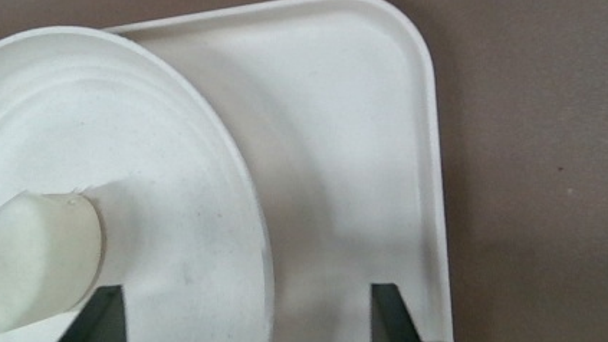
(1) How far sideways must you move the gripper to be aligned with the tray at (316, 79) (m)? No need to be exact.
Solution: 0.02 right
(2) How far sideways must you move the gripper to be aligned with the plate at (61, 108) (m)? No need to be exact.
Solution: 0.08 left
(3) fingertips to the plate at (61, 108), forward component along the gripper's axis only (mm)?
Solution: 83
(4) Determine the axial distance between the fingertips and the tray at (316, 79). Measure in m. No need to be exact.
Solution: 0.05
